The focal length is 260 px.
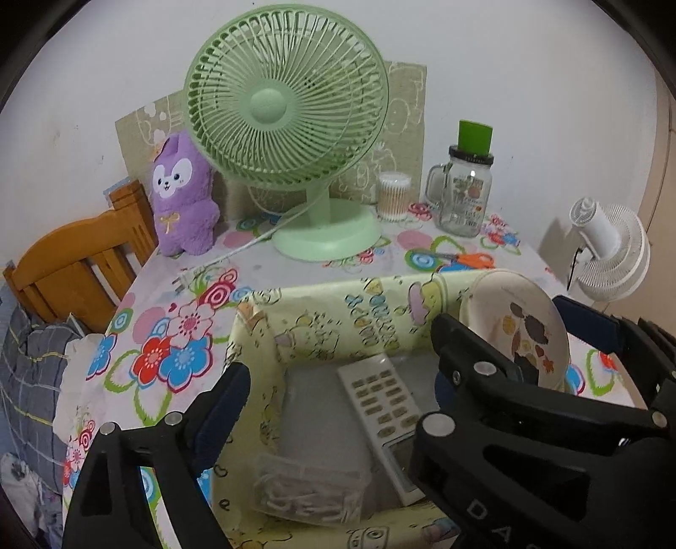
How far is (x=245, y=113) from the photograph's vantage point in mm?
185

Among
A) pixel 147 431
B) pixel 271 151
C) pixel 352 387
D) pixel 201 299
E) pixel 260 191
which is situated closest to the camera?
pixel 147 431

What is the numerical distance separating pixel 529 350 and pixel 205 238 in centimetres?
44.7

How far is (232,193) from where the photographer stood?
0.44m

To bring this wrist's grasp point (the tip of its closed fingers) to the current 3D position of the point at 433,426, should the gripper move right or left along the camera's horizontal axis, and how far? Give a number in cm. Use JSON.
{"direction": "right", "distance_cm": 2.2}

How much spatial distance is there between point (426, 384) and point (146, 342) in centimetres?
32.8

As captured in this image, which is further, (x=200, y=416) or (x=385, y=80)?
(x=385, y=80)

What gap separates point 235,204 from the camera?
0.46 metres

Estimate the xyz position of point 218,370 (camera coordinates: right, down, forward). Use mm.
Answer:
(-125, 77, 237)

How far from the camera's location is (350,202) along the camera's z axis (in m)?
0.44

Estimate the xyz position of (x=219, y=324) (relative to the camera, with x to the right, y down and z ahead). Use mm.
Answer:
(-143, 35, 280)

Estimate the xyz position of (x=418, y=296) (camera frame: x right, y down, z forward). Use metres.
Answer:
(0.055, 0.001, 0.180)

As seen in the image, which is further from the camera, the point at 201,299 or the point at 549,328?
the point at 201,299

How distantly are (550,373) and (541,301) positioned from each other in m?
0.04

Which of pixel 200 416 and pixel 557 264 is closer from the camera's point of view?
pixel 200 416

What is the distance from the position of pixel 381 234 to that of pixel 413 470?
374 mm

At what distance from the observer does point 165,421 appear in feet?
0.21

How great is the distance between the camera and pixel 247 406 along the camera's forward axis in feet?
0.43

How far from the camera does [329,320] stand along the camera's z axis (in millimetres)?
186

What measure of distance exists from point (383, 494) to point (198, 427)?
143 mm

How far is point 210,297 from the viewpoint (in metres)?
0.32

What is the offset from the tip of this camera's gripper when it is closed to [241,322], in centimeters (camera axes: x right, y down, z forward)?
(-6.2, -1.8, 2.2)

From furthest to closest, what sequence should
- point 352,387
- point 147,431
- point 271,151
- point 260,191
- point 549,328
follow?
point 260,191
point 271,151
point 352,387
point 549,328
point 147,431

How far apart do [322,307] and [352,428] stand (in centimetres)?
10.1

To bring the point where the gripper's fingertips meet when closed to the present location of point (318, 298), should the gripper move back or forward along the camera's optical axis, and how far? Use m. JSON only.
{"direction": "forward", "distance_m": 0.042}

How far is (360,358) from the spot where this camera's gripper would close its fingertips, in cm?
9.1

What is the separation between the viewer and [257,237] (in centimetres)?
41.3
